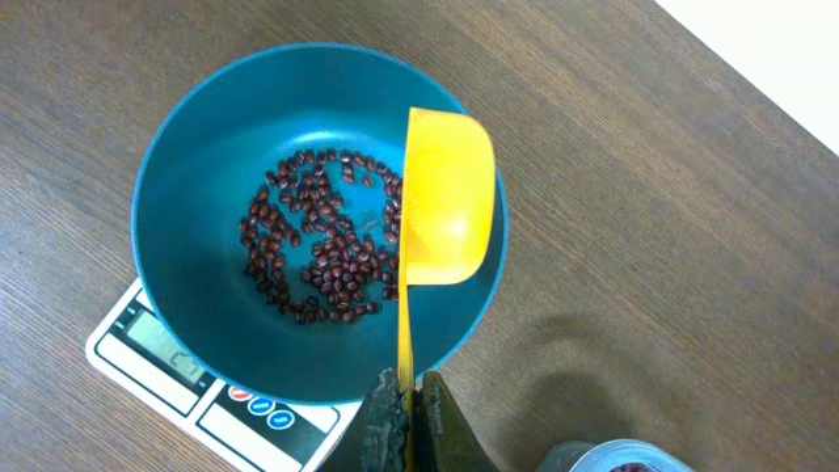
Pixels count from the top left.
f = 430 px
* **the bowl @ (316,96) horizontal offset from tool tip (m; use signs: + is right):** -0.06
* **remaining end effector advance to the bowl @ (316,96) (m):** 0.17
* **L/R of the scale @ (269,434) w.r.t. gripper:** left
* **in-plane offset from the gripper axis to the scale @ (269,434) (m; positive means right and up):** (-0.09, -0.14)
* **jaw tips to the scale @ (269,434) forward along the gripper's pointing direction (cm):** 11
